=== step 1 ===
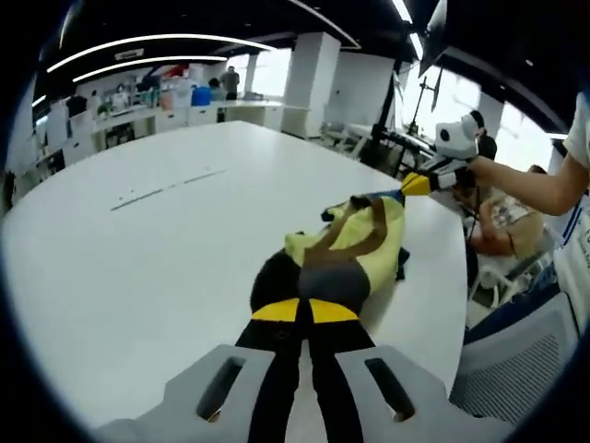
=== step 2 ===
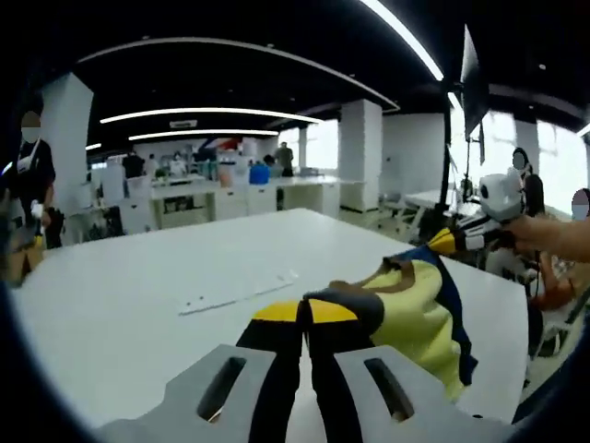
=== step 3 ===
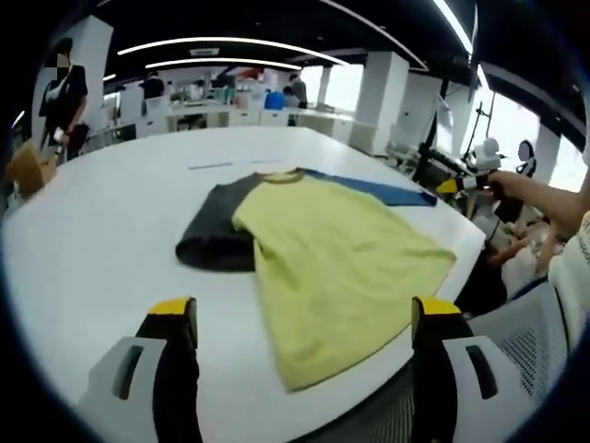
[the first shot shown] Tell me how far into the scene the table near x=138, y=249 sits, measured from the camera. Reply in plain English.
The table near x=138, y=249 sits 20.2 centimetres from the camera.
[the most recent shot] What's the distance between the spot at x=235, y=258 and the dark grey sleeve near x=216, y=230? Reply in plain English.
The direct distance between the spot at x=235, y=258 and the dark grey sleeve near x=216, y=230 works out to 4.9 centimetres.
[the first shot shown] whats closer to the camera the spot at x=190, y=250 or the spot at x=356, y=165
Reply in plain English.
Between the spot at x=356, y=165 and the spot at x=190, y=250, the nearer to the camera turns out to be the spot at x=190, y=250.
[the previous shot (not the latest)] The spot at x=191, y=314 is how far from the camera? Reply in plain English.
The spot at x=191, y=314 lies at roughly 30.8 centimetres from the camera.
